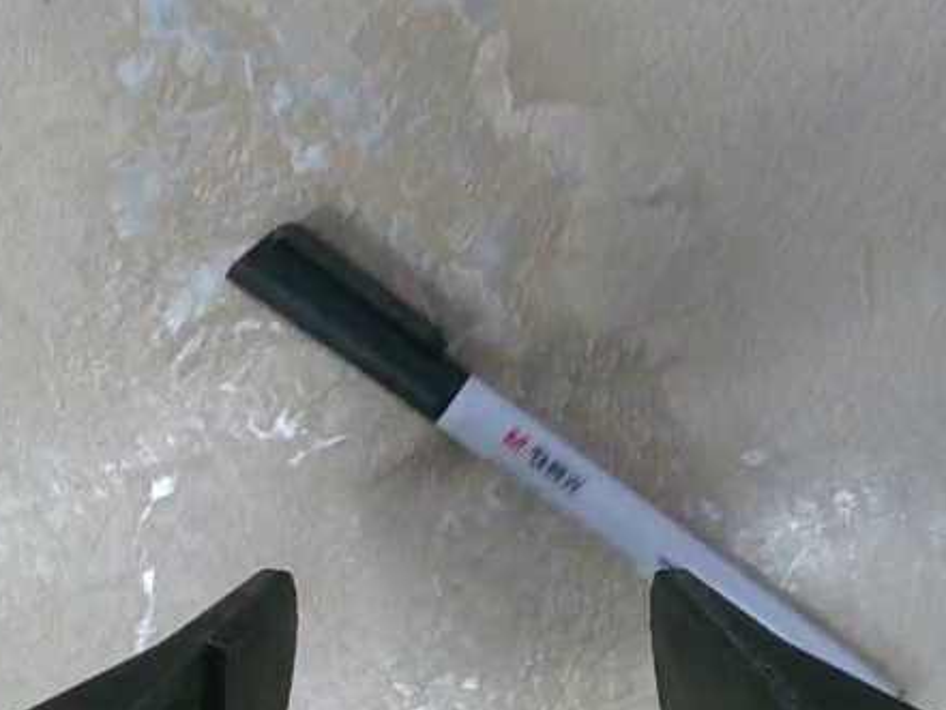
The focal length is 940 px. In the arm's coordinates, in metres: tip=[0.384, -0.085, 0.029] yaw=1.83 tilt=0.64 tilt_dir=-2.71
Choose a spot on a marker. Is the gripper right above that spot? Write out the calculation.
Marker: at (565, 477)
Where the gripper would land: (488, 547)
Gap right in the image ≈ 0.013 m
Gap up in the image ≈ 0.013 m
Image right, in the arm's axes = (cos(yaw), sin(yaw)) = (cos(1.83), sin(1.83)) = (-0.256, 0.967)
Image up, in the arm's axes = (-sin(yaw), cos(yaw)) = (-0.967, -0.256)
Move = gap right * image right + gap up * image up = 0.013 * (-0.256, 0.967) + 0.013 * (-0.967, -0.256) = (-0.016, 0.009) m
Target = tip + move = (0.384, -0.085) + (-0.016, 0.009) = (0.368, -0.076) m
Distance to move = sqrt((-0.016)^2 + 0.009^2) = 0.018 m
Lined up (within 0.02 m)? 0.018 < 0.02, so yes
